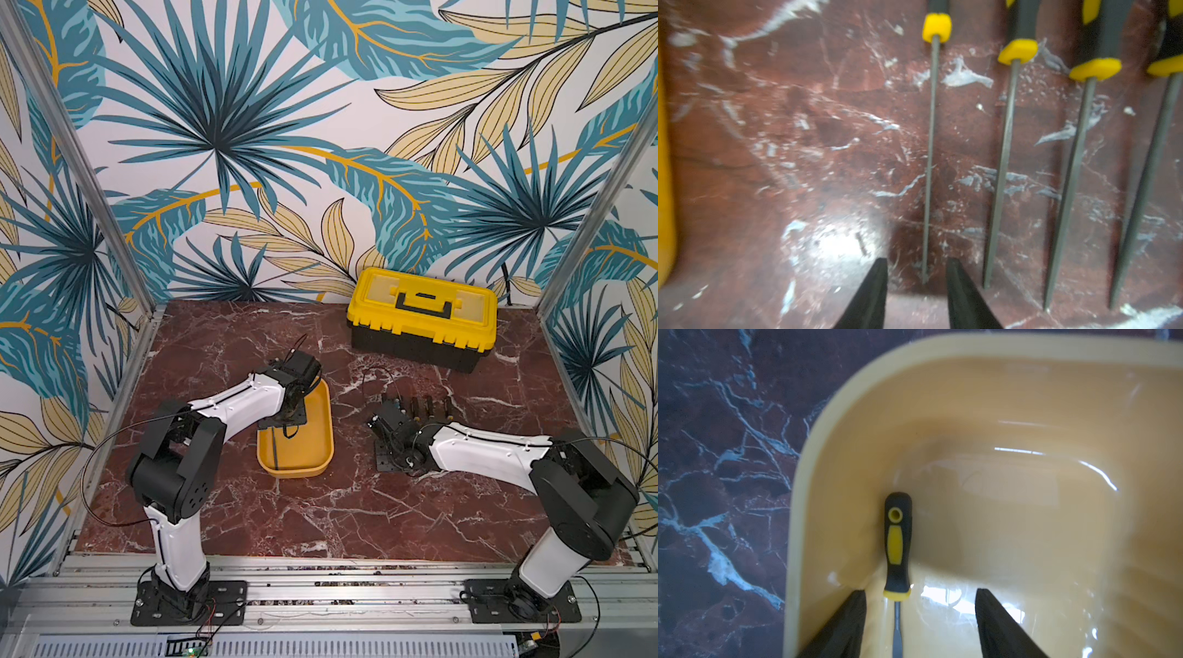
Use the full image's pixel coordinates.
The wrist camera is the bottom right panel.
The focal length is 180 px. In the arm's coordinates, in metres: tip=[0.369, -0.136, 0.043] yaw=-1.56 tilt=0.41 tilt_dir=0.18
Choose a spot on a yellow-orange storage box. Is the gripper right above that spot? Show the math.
Yellow-orange storage box: at (1027, 528)
Spot straight below the gripper: (922, 574)
Error right in the image ≈ 0.062 m
Error up in the image ≈ 0.029 m
Image right, in the arm's axes = (cos(yaw), sin(yaw)) = (cos(-1.56), sin(-1.56)) = (0.011, -1.000)
Image up, in the arm's axes = (-sin(yaw), cos(yaw)) = (1.000, 0.011)
Move = error right × image right + error up × image up = 0.062 × (0.011, -1.000) + 0.029 × (1.000, 0.011) = (0.030, -0.062) m
New position = tip + move = (0.369, -0.136) + (0.030, -0.062) = (0.399, -0.198) m
Distance to move = √(0.030² + (-0.062)²) = 0.069 m
Lined up (within 0.02 m)? 0.069 ≥ 0.02, so no
